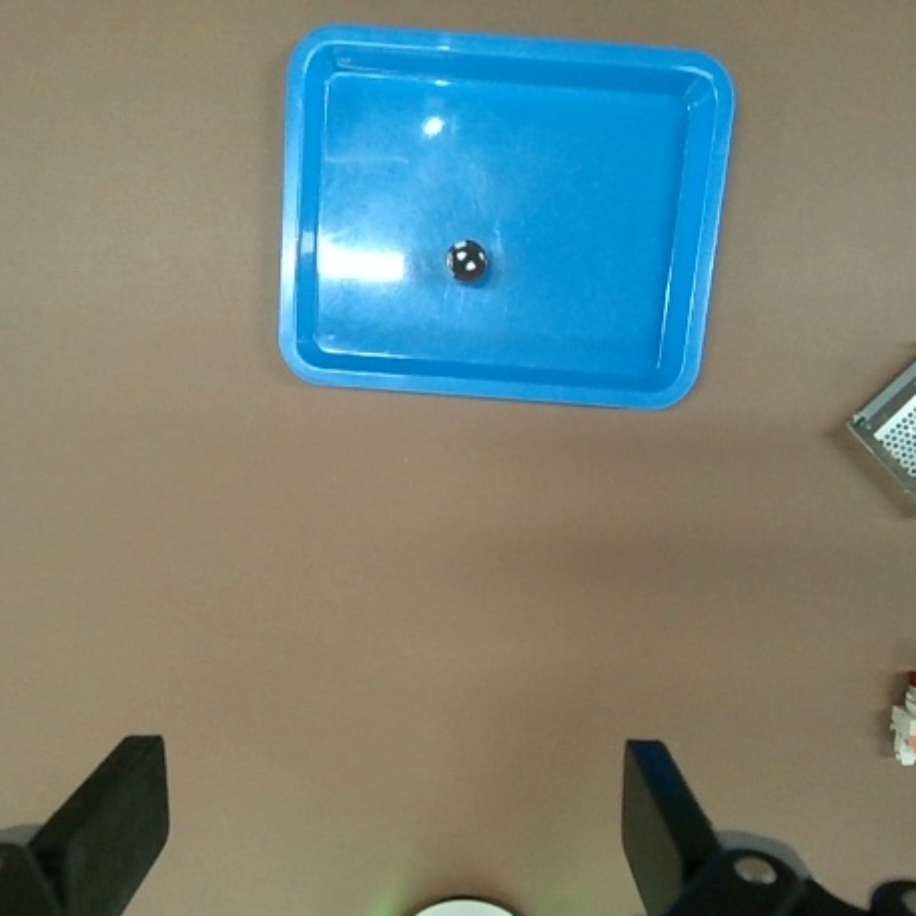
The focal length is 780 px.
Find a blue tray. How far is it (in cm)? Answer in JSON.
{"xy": [339, 199], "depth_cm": 61.6}
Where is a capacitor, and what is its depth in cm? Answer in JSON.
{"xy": [470, 261], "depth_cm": 58.1}
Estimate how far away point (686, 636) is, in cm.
69.2
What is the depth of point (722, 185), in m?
0.589
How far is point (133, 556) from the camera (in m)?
0.681
